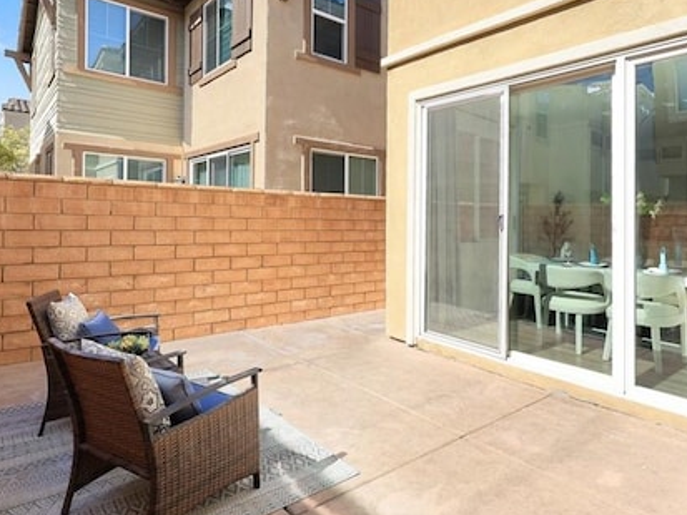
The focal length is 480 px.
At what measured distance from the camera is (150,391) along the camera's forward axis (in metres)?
2.36

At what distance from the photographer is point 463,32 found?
4.58m

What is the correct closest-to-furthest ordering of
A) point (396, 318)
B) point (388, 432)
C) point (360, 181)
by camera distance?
point (388, 432)
point (396, 318)
point (360, 181)

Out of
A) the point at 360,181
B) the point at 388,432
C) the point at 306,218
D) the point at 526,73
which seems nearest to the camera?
the point at 388,432

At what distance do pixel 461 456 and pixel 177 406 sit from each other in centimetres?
176

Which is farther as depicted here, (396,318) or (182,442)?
(396,318)

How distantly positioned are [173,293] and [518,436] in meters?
4.22

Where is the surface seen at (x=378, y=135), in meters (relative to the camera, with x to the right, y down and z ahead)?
(0.71, -2.43, 9.34)

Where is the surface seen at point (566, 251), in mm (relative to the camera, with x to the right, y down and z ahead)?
(2207, -61, 4571)

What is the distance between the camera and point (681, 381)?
348 centimetres

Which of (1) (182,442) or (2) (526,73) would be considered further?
(2) (526,73)

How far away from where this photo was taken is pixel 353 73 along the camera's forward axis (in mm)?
8984

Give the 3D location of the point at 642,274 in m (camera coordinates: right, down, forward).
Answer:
(2.35, 0.14, 3.58)

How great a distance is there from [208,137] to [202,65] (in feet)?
5.11

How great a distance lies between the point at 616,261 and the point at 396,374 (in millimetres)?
2184

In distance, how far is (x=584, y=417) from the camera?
3.51 metres

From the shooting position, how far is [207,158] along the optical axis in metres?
9.72

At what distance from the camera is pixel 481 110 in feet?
15.2

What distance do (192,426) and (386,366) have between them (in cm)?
274

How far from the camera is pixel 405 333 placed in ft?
18.4

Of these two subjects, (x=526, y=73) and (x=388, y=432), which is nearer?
(x=388, y=432)

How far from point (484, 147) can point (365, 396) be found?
2614mm

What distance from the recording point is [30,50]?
14340 mm
